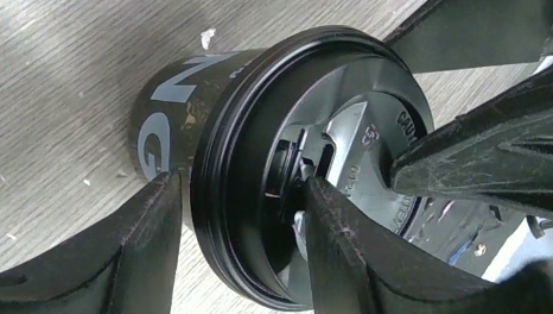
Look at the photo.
> How far off is the point at (61, 24) from whoever took this picture? Report lengths in centimeters. Just the number.
19.0
> For this photo, is the point at (284, 305) or the point at (127, 63) closer to the camera?
point at (284, 305)
> Tell me the distance from the camera to the point at (299, 108). Report lengths in centimeters. Just the number.
14.0
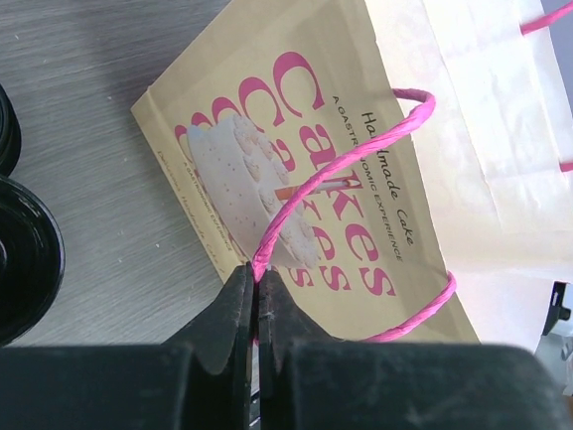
> How far off is the point at (372, 222) from whoever took this picture? Report lengths in centimeters. Just the number.
20.1
> For this photo, is the point at (307, 69) or the point at (207, 8) closer to the camera?
point at (307, 69)
> Tell me the distance from the camera to the point at (329, 50). Report lengths in centimeters. Just the number.
17.1
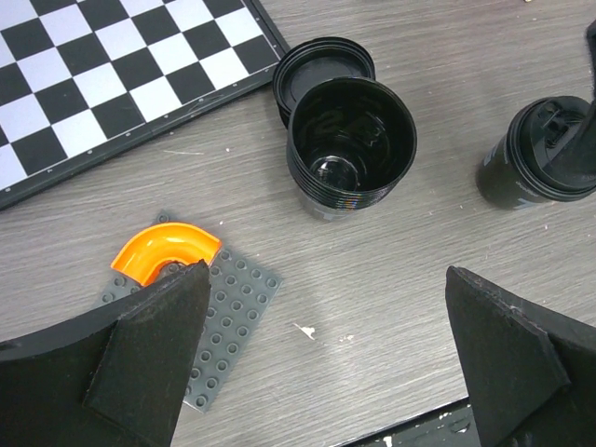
> How far off is the point at (57, 361) from whoever took this picture? Report lengths in centimeters. Just the number.
7.1
> For this photo, is the point at (183, 120) or the point at (331, 125) closer to the camera?
point at (331, 125)
> Tell me the distance from the camera to the point at (342, 60). Report lengths in centimeters. Just the number.
37.5
